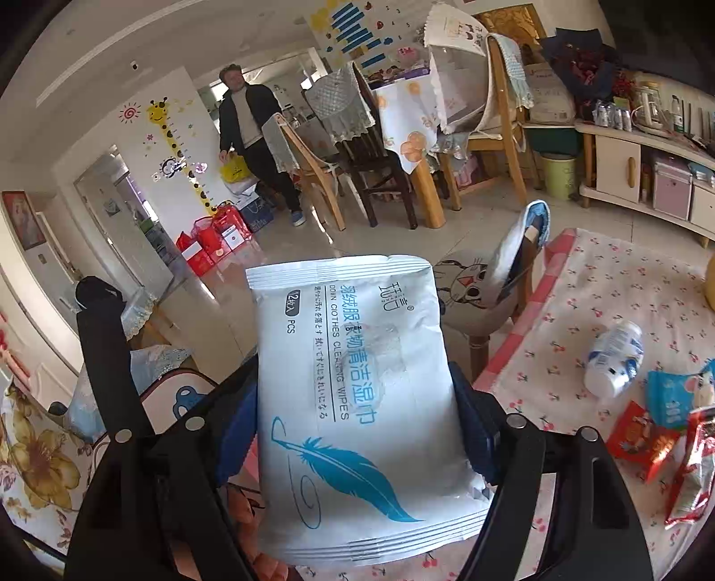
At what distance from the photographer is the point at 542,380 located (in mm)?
218

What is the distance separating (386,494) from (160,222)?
3.291 metres

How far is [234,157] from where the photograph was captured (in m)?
2.578

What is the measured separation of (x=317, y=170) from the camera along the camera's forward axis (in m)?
1.597

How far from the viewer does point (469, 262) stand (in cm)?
68.4

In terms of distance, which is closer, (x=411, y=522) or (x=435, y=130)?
(x=411, y=522)

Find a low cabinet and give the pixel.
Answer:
(635, 166)

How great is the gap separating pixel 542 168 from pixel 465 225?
59.7 cm

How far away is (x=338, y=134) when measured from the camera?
1.210 metres

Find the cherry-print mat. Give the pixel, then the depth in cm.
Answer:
(559, 286), 28.7 cm

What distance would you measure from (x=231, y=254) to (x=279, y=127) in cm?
166.2

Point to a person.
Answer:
(255,134)

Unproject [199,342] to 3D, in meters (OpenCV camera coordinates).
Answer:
(-1.070, 0.307, 1.597)

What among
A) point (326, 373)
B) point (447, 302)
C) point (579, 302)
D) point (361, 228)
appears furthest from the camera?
point (361, 228)

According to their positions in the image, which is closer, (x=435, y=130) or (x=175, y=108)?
(x=435, y=130)

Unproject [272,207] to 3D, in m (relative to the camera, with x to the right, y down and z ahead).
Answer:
(-1.029, -1.055, 3.041)

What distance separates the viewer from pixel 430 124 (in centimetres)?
102.2

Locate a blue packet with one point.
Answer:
(675, 393)

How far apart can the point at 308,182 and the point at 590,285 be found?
75.45 inches

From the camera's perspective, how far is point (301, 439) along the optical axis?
0.085m

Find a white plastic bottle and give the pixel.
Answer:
(615, 358)

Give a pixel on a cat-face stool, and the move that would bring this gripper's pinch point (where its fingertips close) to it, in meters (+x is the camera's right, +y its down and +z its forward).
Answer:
(469, 291), offset (0.257, -0.048, 0.480)

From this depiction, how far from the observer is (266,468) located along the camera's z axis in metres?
0.080
